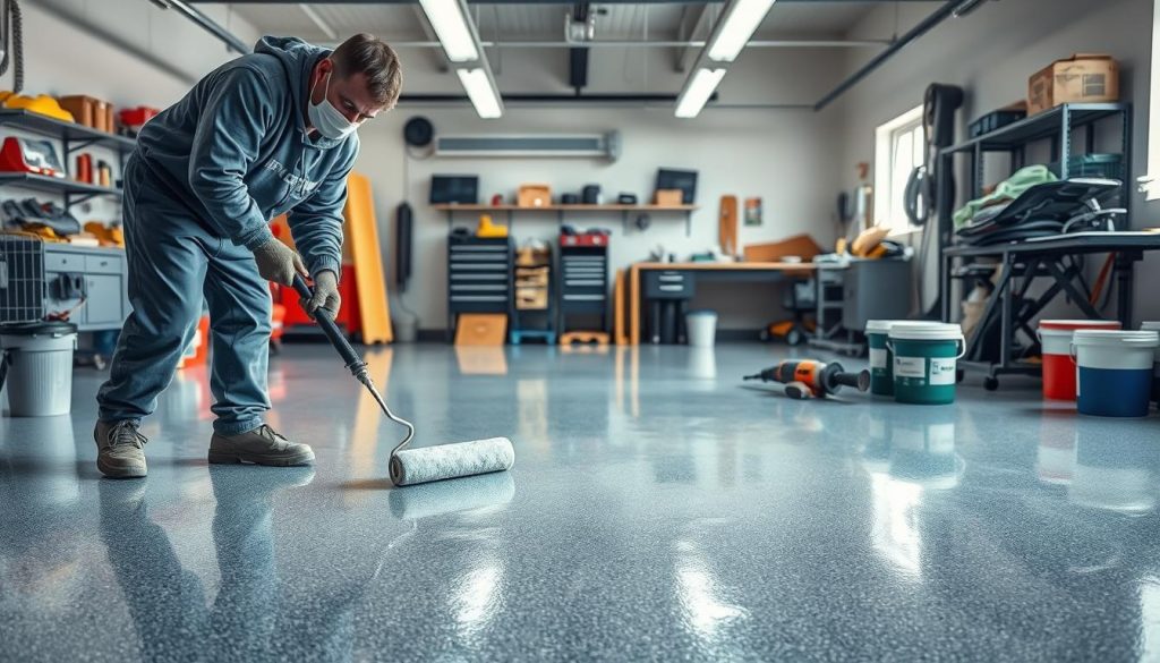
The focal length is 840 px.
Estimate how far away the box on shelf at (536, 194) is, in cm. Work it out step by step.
Endpoints: (515, 196), (551, 196)
Actual span ≈ 38.4 cm
Apparent span = 551 - 515 = 36 px
Distance from the camera = focal length · actual span / apparent span = 840 · 38.4 / 36 = 896.0 cm
